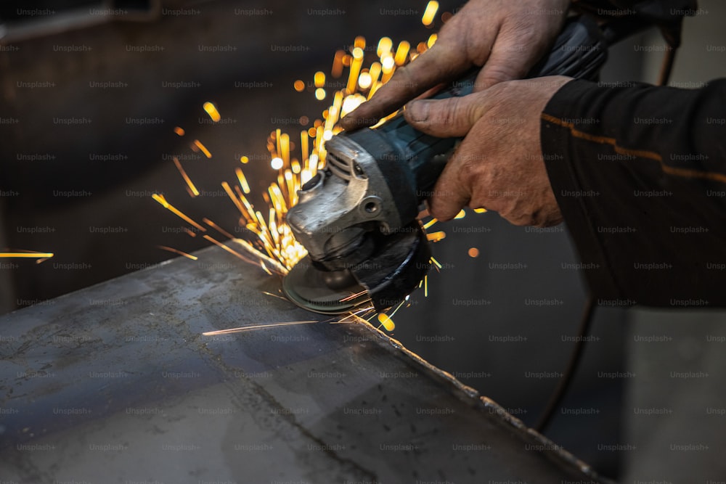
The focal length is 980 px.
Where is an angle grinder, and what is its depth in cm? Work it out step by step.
Pixel: (391, 197)
Edge pixels: (289, 297), (585, 16)
Span in the image = √((585 − 289)² + (297 − 16)²) = 408 px
Actual span ≈ 28.1 cm
Depth = focal length × actual span ÷ span in the image = 980 × 28.1 ÷ 408 = 67.5 cm
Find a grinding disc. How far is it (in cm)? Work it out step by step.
Pixel: (319, 292)
Edge pixels: (282, 278), (361, 305)
Span in the image = √((361 − 282)² + (305 − 278)²) = 83 px
Actual span ≈ 6.0 cm
Depth = focal length × actual span ÷ span in the image = 980 × 6.0 ÷ 83 = 70.8 cm
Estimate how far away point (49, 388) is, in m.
0.63
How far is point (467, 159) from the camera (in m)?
0.68
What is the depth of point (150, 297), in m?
0.72
